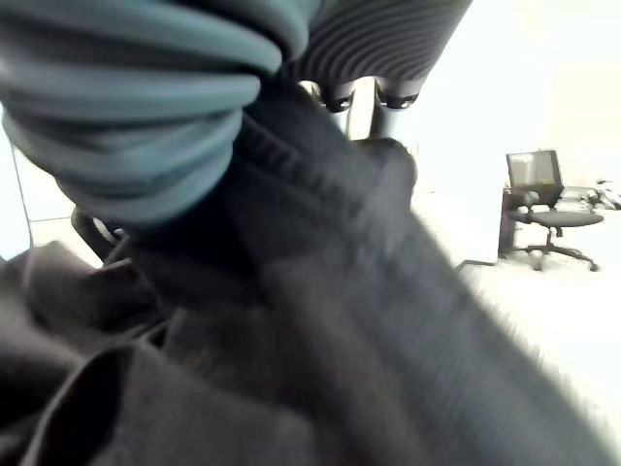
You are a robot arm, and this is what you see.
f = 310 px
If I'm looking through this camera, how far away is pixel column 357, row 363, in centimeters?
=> 8.6 centimeters
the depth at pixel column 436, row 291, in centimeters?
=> 9.9 centimeters
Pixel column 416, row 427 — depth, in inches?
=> 3.4 inches
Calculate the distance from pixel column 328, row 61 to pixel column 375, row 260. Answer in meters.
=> 0.058 meters
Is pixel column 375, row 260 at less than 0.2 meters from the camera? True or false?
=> True
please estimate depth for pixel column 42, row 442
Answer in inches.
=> 3.3 inches
